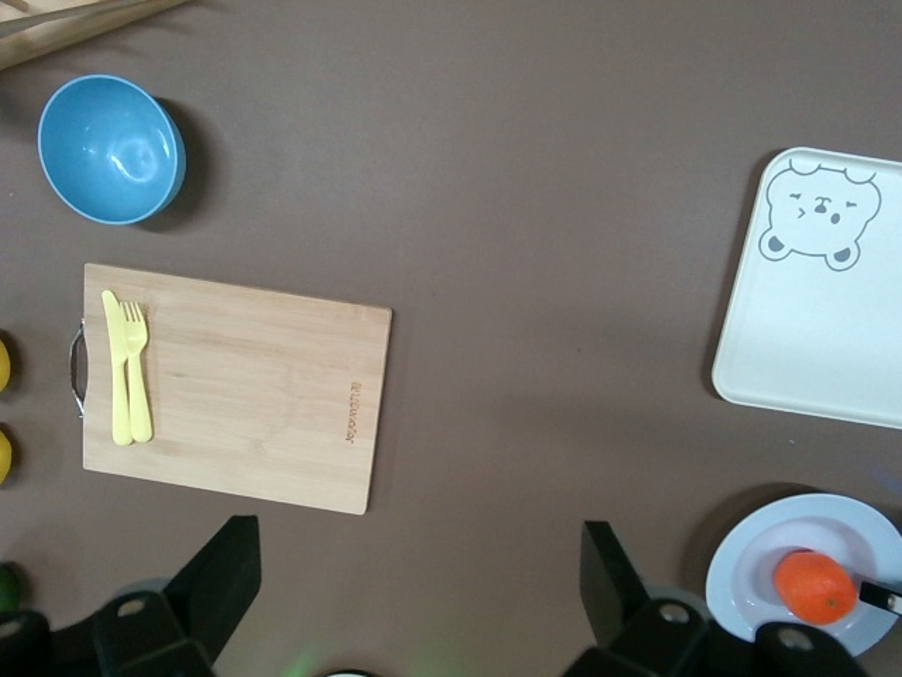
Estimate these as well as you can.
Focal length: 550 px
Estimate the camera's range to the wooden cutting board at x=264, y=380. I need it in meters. 0.592 m.
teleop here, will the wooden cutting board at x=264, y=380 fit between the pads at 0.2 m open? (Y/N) N.
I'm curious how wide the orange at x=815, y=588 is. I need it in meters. 0.071 m.
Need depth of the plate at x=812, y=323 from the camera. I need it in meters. 0.575 m.
